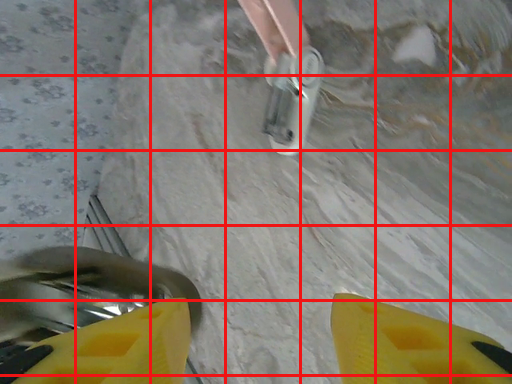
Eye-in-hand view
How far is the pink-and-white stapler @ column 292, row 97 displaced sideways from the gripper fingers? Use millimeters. About 22 mm right, I think.
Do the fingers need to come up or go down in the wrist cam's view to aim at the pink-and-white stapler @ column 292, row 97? Head up to aim at the pink-and-white stapler @ column 292, row 97.
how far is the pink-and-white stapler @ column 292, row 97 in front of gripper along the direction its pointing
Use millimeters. About 138 mm.
